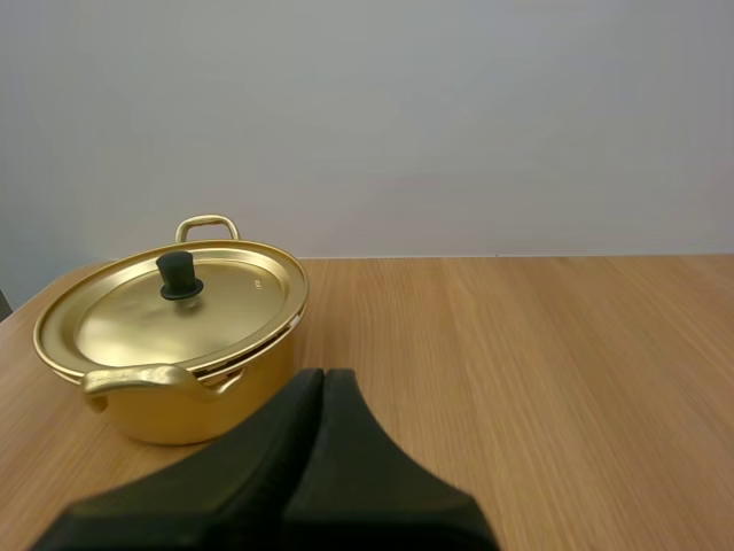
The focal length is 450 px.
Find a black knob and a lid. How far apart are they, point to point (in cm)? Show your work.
Black knob: at (181, 284), depth ≈ 28.3 cm
Lid: at (192, 304), depth ≈ 28.1 cm
Difference in the image plane ≈ 1.5 cm
Depth difference = 28.3 - 28.1 = 0.2 cm
Distance = sqrt(difference in the image plane^2 + depth difference^2) = sqrt(1.5^2 + 0.2^2) = 1.5 cm
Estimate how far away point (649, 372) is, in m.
0.326
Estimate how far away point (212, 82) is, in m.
0.406
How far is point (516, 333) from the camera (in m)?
0.372
